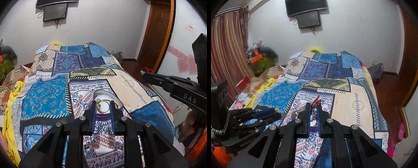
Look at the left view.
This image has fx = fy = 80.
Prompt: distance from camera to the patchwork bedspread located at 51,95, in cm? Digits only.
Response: 25.2

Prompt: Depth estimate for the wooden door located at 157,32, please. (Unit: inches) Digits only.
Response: 48.9

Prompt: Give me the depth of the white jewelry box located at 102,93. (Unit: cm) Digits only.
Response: 26.7

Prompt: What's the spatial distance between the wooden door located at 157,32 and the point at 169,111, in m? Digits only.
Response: 1.888

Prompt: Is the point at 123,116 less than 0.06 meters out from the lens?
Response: nope

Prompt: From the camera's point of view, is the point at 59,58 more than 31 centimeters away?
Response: yep

